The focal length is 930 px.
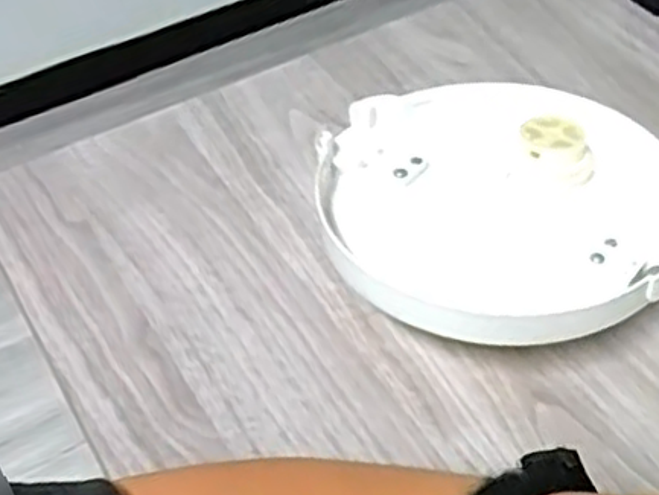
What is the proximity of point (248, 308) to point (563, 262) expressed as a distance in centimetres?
18.3

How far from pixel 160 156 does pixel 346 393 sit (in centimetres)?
23.5

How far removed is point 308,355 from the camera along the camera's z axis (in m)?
0.51

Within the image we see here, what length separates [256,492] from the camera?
0.31 metres

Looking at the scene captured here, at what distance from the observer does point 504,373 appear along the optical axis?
482mm

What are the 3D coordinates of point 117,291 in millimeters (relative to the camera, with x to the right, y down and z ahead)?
(-121, 27, 560)

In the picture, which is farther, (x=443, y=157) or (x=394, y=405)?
(x=443, y=157)

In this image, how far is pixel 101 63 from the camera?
193.8 cm

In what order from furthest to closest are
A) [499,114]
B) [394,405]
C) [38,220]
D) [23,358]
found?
[23,358], [38,220], [499,114], [394,405]

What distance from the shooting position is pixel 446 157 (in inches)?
22.07

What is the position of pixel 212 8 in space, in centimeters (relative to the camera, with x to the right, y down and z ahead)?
(-22.3, -46.4, 194.0)

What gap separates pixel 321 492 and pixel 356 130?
12.33 inches

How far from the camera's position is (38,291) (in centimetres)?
56.1

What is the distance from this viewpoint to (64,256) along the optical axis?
0.58 meters

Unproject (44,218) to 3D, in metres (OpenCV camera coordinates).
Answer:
(-0.176, -0.016, 0.615)

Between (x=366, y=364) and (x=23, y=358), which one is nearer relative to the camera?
(x=366, y=364)

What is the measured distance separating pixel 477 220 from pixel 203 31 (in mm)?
1561

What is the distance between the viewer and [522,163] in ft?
1.75

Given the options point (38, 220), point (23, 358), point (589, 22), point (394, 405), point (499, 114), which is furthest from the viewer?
point (23, 358)

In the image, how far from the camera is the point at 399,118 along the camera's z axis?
1.912 feet

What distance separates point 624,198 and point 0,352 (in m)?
1.24

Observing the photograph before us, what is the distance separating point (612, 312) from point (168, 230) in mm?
282

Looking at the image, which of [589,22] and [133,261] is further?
[589,22]
